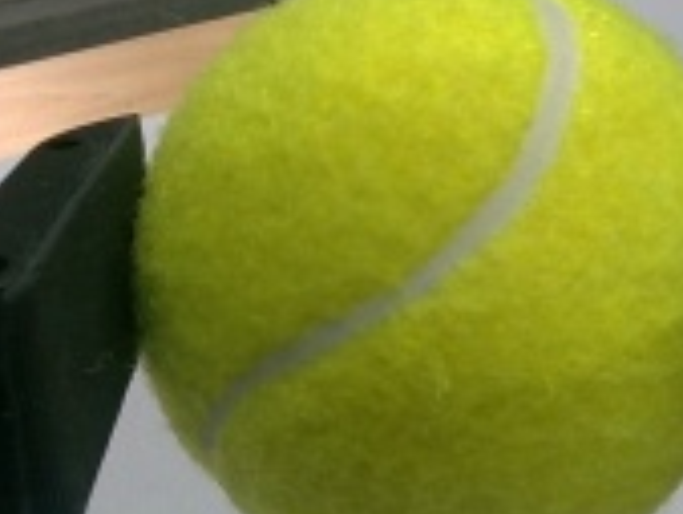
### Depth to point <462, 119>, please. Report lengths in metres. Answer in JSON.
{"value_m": 0.080}

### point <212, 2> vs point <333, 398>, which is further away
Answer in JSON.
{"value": "point <212, 2>"}

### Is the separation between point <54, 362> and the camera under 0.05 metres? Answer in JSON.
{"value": false}

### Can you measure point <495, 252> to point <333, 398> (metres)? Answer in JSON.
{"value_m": 0.020}

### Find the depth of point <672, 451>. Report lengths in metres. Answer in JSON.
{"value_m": 0.086}

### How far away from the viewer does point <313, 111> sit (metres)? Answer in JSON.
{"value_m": 0.084}

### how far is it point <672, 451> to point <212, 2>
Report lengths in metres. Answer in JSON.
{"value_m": 1.926}

